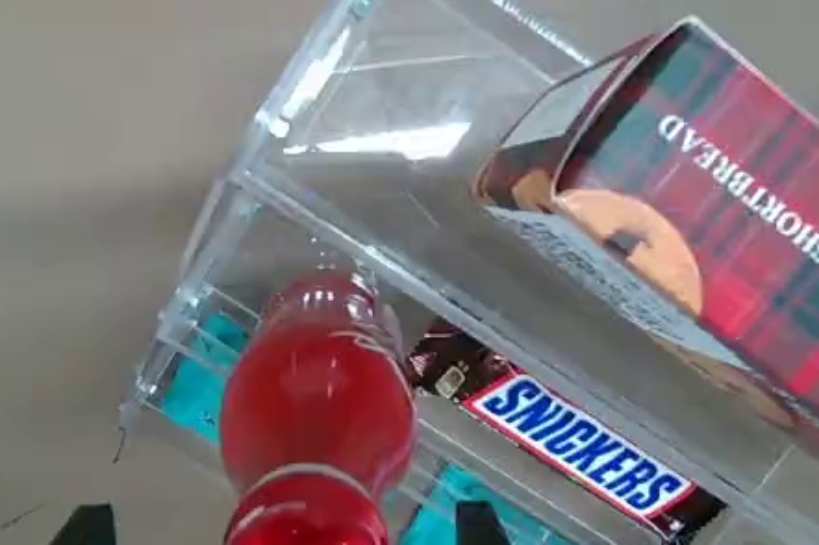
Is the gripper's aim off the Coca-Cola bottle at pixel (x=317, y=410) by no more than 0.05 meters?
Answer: yep
